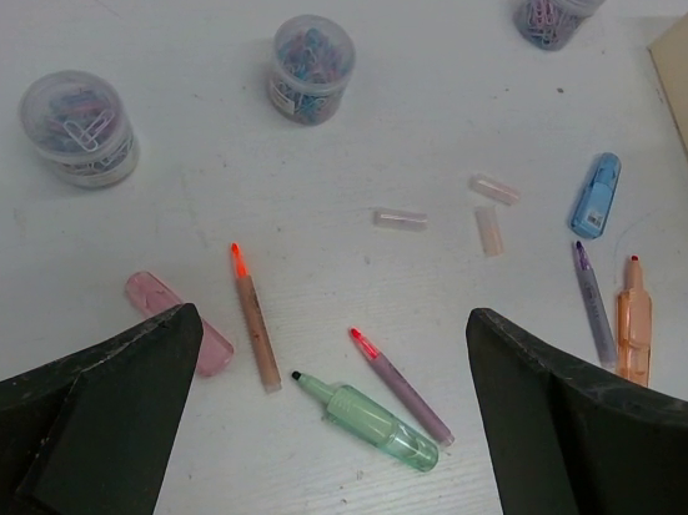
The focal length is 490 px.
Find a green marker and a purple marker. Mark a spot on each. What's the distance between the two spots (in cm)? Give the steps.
Green marker: at (348, 408), depth ≈ 32.9 cm
Purple marker: at (406, 394), depth ≈ 34.4 cm
Gap across the image ≈ 4.1 cm
Depth gap = 34.4 − 32.9 = 1.5 cm
Straight-line distance = √(gap across the image² + depth gap²) = √(4.1² + 1.5²) = 4.4 cm
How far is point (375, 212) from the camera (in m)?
0.379
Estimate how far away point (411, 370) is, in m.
0.356
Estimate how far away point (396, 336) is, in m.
0.360
